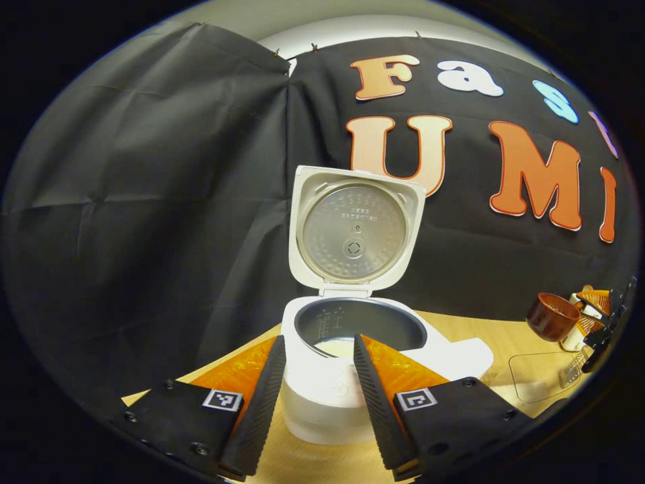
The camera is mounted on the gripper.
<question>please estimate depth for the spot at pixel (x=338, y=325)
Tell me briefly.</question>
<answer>39.2cm, roughly.</answer>
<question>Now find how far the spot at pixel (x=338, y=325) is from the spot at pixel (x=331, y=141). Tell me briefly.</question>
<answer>66.3cm</answer>
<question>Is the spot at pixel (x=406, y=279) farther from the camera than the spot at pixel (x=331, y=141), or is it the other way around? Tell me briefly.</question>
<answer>The spot at pixel (x=331, y=141), it's more distant.</answer>
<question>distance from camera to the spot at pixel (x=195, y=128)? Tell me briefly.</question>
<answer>Approximately 46.4cm.</answer>
